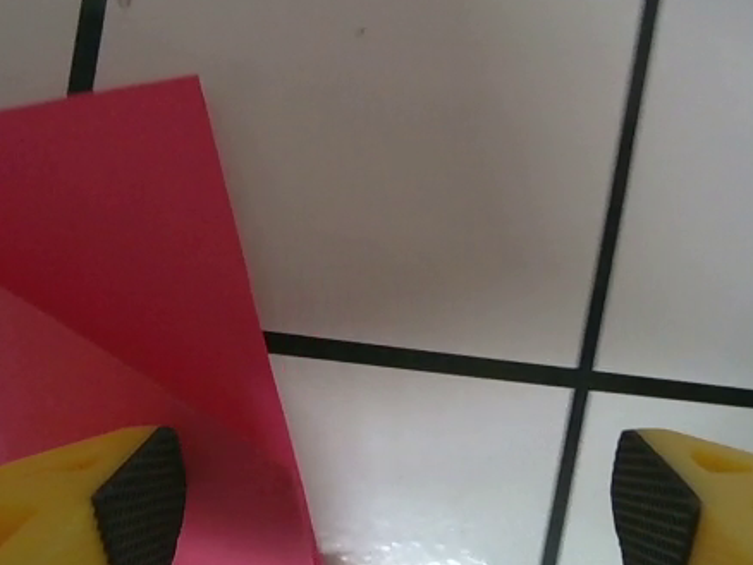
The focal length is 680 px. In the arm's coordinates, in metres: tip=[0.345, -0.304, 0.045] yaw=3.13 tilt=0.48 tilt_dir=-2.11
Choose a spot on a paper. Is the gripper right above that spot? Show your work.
Paper: at (66, 301)
Spot straight below the gripper: (352, 389)
Offset right in the image ≈ -0.048 m
Offset up in the image ≈ 0.018 m
Image right, in the arm's axes = (cos(yaw), sin(yaw)) = (cos(3.13), sin(3.13)) = (-1.000, 0.012)
Image up, in the arm's axes = (-sin(yaw), cos(yaw)) = (-0.012, -1.000)
Move = offset right · image right + offset up · image up = -0.048 · (-1.000, 0.012) + 0.018 · (-0.012, -1.000) = (0.048, -0.019) m
Goal = tip + move = (0.345, -0.304) + (0.048, -0.019) = (0.393, -0.323) m
Length of the move = √(0.048² + (-0.019)²) = 0.052 m
Lined up (within 0.02 m)? 0.052 ≥ 0.02, so no
